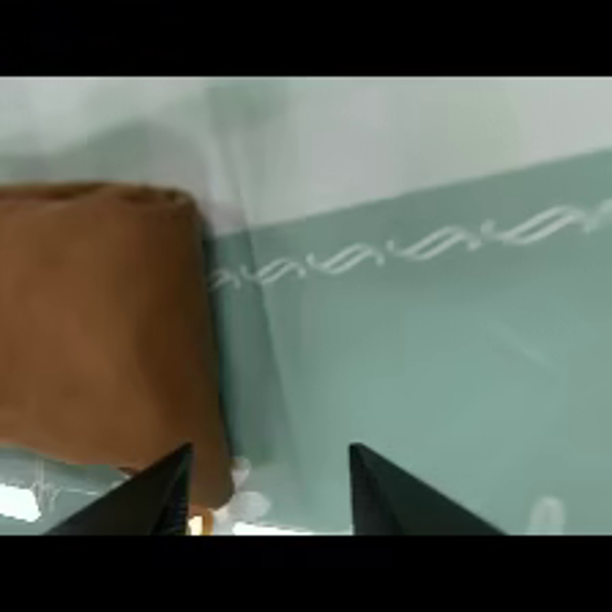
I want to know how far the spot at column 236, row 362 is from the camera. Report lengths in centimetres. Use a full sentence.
The z-distance from the camera to the spot at column 236, row 362 is 28.5cm.

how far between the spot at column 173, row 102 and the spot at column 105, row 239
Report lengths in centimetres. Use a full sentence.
As the crow flies, the spot at column 173, row 102 to the spot at column 105, row 239 is 7.0cm.

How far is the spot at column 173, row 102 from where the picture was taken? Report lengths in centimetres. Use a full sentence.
In this image, the depth of the spot at column 173, row 102 is roughly 27.2cm.

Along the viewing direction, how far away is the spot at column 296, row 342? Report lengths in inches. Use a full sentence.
The z-distance from the camera to the spot at column 296, row 342 is 10.3in.

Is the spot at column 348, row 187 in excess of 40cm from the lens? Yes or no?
No

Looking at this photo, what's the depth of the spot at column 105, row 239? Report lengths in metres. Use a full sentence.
The estimated depth of the spot at column 105, row 239 from the camera is 0.251m.

